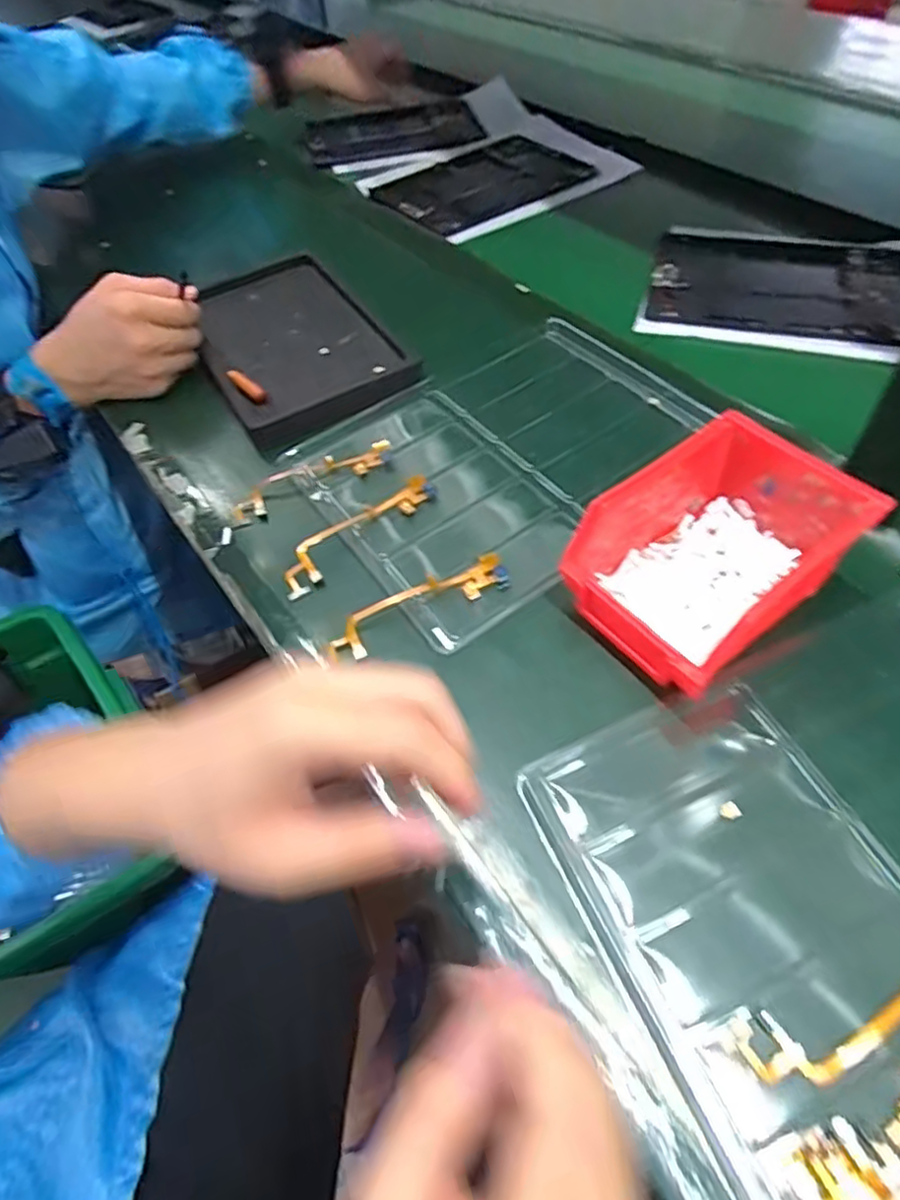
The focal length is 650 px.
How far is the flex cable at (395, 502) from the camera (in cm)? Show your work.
Endpoints: (285, 583), (424, 477)
Actual size ≈ 11.9 cm
Size in pixels = √((424 − 285)² + (583 − 477)²) = 175 px
Depth = focal length × actual size / size in pixels = 650 × 11.9 / 175 = 44.2 cm
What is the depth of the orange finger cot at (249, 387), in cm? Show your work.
Endpoints: (227, 370), (266, 403)
Actual size ≈ 4.2 cm
Size in pixels = √((266 − 227)² + (403 − 370)²) = 51 px
Depth = focal length × actual size / size in pixels = 650 × 4.2 / 51 = 53.5 cm
